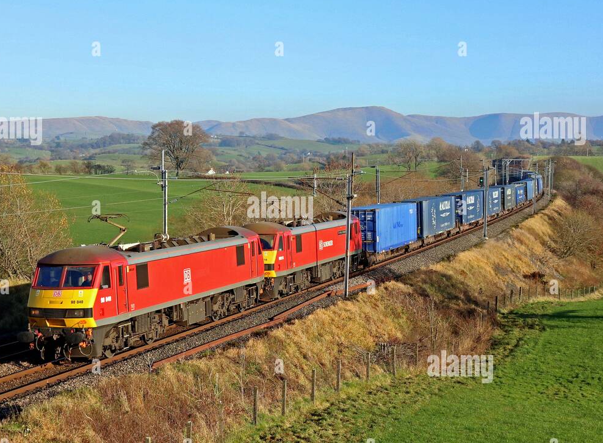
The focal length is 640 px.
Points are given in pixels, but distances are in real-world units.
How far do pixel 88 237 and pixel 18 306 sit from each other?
34280 mm

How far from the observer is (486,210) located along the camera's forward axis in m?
53.0

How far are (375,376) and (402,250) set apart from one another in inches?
938

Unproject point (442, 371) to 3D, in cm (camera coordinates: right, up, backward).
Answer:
(544, -578, -2457)

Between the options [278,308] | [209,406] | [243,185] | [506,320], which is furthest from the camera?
[243,185]

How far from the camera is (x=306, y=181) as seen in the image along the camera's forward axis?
62.9 meters

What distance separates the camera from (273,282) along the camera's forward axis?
2815 cm

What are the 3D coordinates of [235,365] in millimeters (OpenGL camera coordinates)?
(-1980, -4315, -18845)

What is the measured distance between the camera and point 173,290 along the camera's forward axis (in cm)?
2096

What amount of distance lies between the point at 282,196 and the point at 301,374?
40357 mm

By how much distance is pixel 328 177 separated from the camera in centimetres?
5600

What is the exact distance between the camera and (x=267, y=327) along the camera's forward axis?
2337 cm

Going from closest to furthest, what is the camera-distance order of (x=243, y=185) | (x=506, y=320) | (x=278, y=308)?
(x=278, y=308) < (x=506, y=320) < (x=243, y=185)

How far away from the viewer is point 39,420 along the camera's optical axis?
1306 centimetres

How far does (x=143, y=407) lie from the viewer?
1473 cm

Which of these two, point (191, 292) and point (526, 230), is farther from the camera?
point (526, 230)

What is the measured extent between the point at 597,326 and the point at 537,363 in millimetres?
8944

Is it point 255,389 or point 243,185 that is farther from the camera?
point 243,185

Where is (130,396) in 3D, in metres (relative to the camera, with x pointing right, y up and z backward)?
(-4.10, -4.20, -15.05)

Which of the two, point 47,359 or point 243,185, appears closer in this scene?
point 47,359

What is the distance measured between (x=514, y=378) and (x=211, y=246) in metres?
12.8

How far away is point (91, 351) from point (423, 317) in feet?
57.6

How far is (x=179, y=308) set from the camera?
22.0 metres
